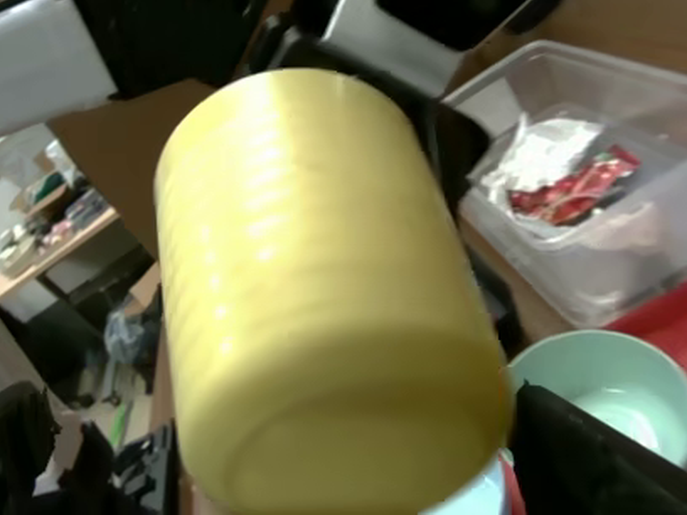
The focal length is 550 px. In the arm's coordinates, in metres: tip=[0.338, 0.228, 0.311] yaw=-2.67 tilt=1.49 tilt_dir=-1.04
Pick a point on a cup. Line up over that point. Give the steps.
Cup: at (324, 297)
Where the gripper would land: (276, 410)
Gap right in the picture ≈ 0.021 m
Gap up in the picture ≈ -0.004 m
Picture right, in the arm's axes = (cos(yaw), sin(yaw)) = (cos(-2.67), sin(-2.67)) = (-0.891, -0.454)
Picture up, in the arm's axes = (-sin(yaw), cos(yaw)) = (0.454, -0.891)
Move = gap right × picture right + gap up × picture up = 0.021 × (-0.891, -0.454) + (-0.004) × (0.454, -0.891) = (-0.021, -0.006) m
Target = tip + move = (0.338, 0.228) + (-0.021, -0.006) = (0.317, 0.222) m
Distance to move = √((-0.021)² + (-0.006)²) = 0.022 m
Lined up before moving (within 0.02 m)? 0.022 ≥ 0.02, so no
